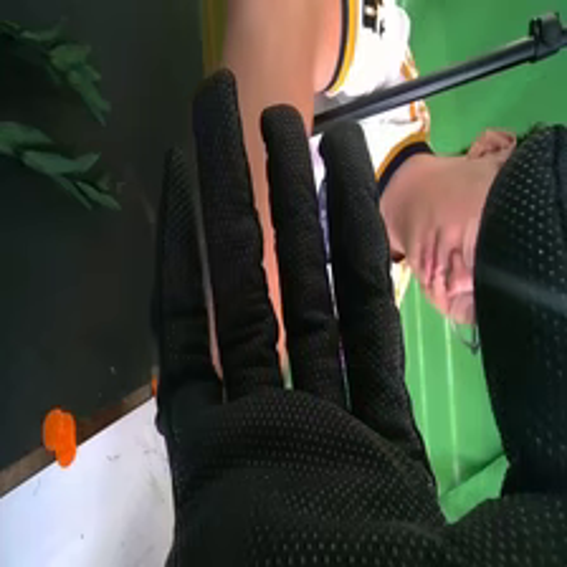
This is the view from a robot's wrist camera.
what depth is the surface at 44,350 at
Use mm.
Approx. 161 mm
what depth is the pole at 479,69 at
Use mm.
Approx. 422 mm
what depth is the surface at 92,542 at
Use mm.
Approx. 180 mm
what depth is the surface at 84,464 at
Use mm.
Approx. 178 mm
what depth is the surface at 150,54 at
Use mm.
Approx. 262 mm
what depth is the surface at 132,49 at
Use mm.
Approx. 241 mm
